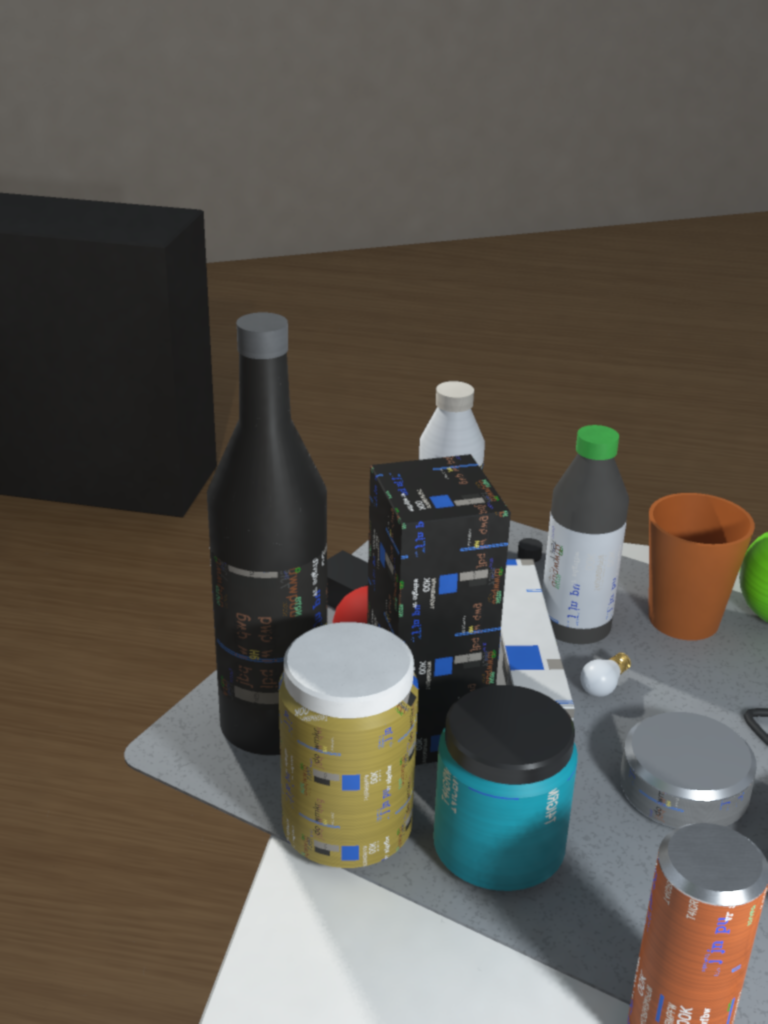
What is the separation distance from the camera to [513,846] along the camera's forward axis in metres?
0.742

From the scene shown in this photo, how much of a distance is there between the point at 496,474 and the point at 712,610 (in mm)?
1549

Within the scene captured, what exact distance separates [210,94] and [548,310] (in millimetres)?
1042

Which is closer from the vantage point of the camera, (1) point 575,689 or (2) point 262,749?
(2) point 262,749

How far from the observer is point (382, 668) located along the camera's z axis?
0.736 metres

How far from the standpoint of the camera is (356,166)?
3526mm

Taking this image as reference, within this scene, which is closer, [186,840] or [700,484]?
[186,840]

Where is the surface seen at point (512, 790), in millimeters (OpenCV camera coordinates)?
(73, 159, 723)

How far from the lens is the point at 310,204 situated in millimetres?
3537

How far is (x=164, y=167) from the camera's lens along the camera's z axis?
3.354 m

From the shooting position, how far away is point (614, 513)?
92.8cm

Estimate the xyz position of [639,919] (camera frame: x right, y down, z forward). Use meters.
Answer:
(0.151, 0.241, 0.752)

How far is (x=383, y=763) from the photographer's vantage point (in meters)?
0.738

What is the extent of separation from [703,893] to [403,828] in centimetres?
23.2

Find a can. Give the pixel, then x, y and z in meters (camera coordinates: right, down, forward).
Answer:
(687, 770), at (0.194, 0.165, 0.813)

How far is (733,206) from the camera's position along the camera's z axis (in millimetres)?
3996

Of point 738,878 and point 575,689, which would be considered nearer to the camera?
point 738,878

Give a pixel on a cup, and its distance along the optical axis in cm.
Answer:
(693, 568), 94.9 cm

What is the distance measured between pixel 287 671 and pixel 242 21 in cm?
285.6
